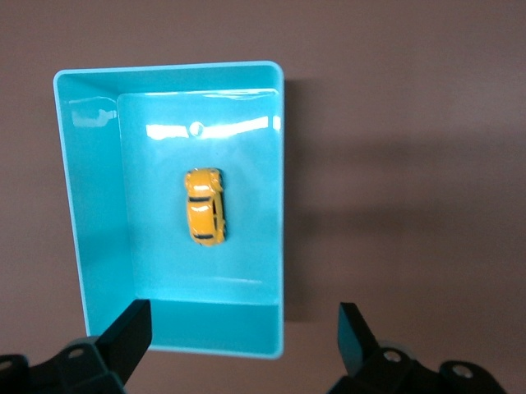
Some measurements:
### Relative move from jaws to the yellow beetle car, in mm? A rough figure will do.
left: 69mm, up: 58mm, forward: 249mm

